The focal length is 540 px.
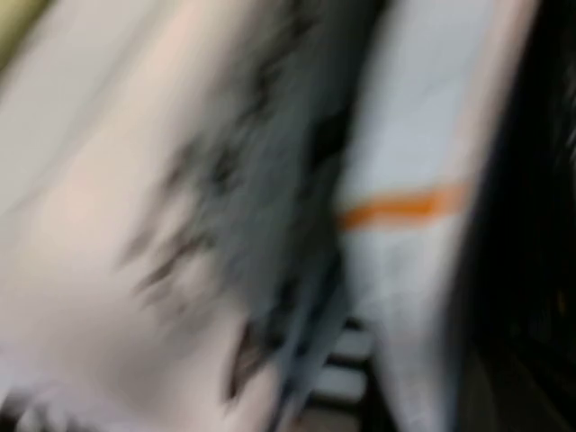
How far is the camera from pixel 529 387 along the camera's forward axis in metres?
0.091

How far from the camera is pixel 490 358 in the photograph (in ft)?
0.334

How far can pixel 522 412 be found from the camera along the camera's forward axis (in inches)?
3.28

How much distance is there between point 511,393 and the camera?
89 millimetres

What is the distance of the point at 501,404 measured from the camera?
0.087 m
